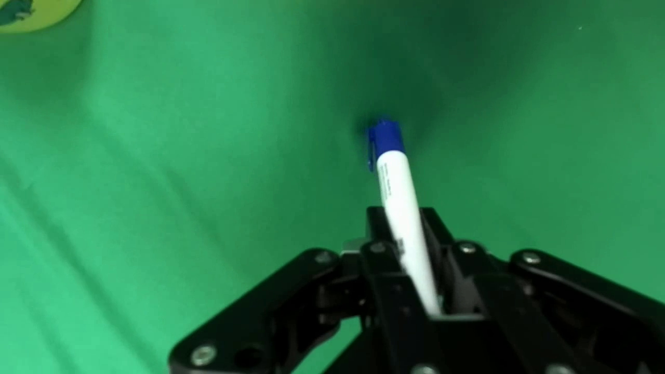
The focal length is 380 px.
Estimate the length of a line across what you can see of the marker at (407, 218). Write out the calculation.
Actual size ≈ 1.3 cm
Endpoints: (388, 223), (420, 215)
Apparent size = √((420 − 388)² + (223 − 215)²) = 33 px
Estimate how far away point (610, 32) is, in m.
0.223
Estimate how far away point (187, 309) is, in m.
0.247
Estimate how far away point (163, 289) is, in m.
0.239
